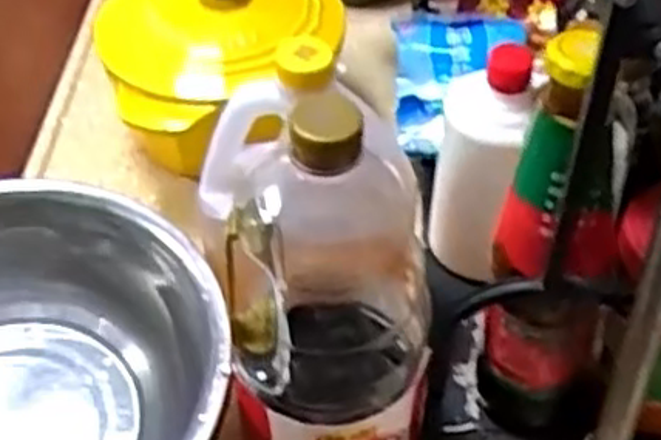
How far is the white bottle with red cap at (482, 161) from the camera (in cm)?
68.7
